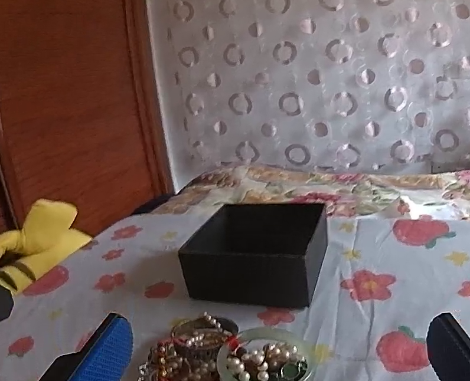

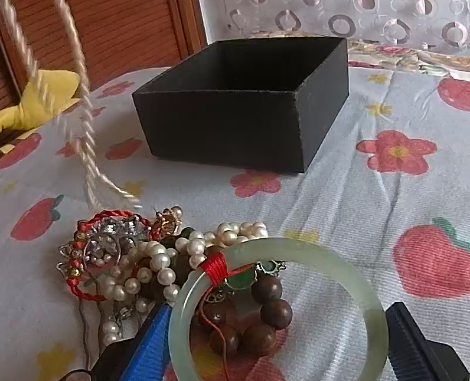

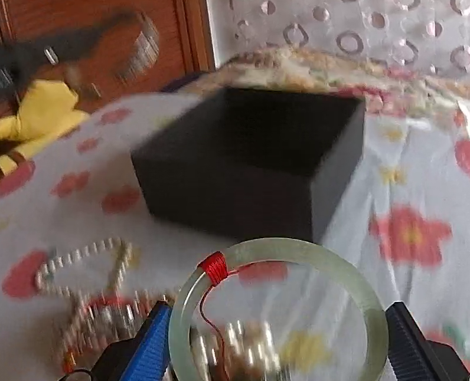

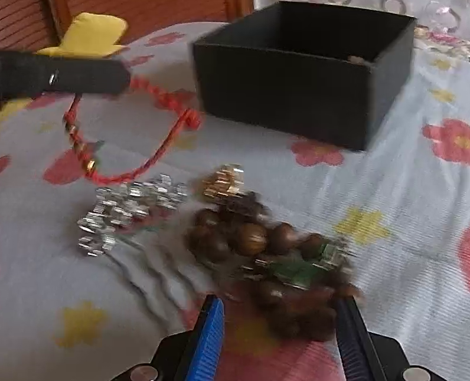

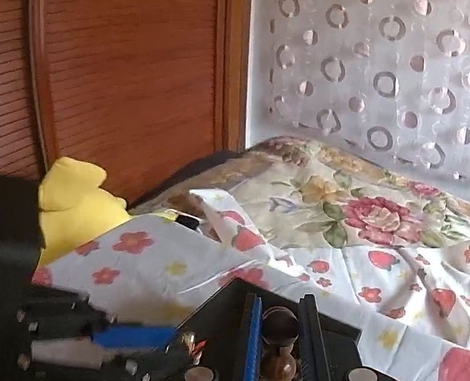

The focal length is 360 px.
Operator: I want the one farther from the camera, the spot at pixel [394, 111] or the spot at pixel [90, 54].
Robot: The spot at pixel [394, 111].
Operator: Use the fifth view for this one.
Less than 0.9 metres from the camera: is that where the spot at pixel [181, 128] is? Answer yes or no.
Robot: No.
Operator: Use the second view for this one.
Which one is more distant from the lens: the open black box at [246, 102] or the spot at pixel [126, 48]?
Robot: The spot at pixel [126, 48].
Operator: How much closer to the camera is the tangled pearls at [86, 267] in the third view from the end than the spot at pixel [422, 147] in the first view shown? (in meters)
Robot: 1.72 metres.
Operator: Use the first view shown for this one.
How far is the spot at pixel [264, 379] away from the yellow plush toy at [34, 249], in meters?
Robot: About 0.70 metres.
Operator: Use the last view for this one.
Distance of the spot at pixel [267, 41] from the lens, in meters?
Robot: About 2.17 metres.
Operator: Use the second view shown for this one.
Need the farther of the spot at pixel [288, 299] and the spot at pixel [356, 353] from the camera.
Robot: The spot at pixel [288, 299].
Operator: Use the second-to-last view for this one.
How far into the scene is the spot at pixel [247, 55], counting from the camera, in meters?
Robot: About 0.21 metres.
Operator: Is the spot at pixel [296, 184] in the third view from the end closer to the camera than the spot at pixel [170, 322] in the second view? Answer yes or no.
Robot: No.
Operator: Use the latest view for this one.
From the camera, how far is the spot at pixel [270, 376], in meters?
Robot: About 0.11 metres.
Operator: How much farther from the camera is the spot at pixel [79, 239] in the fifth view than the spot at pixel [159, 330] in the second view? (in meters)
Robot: 0.59 metres.
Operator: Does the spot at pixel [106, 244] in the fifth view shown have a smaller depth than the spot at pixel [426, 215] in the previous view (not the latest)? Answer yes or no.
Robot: No.
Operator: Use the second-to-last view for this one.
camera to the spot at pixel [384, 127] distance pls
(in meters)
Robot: About 0.22 metres.
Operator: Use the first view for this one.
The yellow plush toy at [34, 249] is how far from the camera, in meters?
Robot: About 0.73 metres.
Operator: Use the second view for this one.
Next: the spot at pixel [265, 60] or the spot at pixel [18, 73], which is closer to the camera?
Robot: The spot at pixel [265, 60].
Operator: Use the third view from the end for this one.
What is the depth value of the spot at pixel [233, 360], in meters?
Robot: About 0.14 metres.
